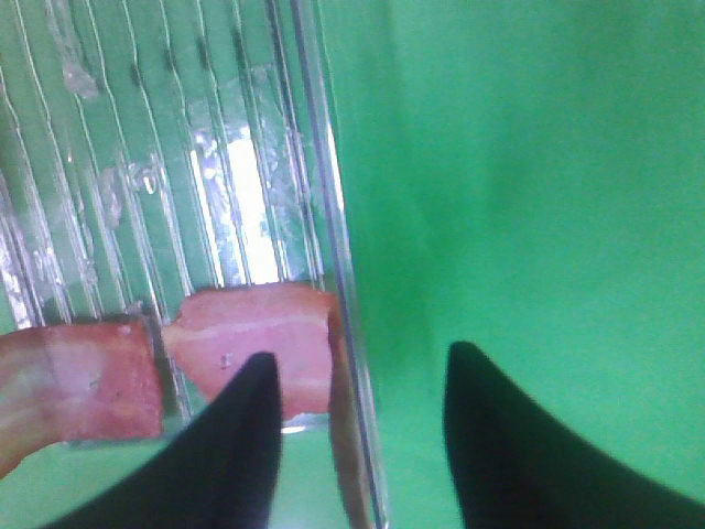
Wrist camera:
Need the closer of point 269,18 and point 170,377 to the camera.
point 269,18
How far are point 214,382 and point 138,35 from each other (cm)?
11.3 cm
How far away from the viewer does point 328,385 sit (cm)?
18.7 cm
From where this photo was taken, how far away is point 214,382 (cm)?
18.9 cm
I want to know how far point 138,35 is from the camera. Answer in cm.
16.5 cm
Estimate depth: point 691,366. Answer in cm.
17.7 cm
What's the distance from my viewpoint to point 228,78 (cm)?
16.6 cm
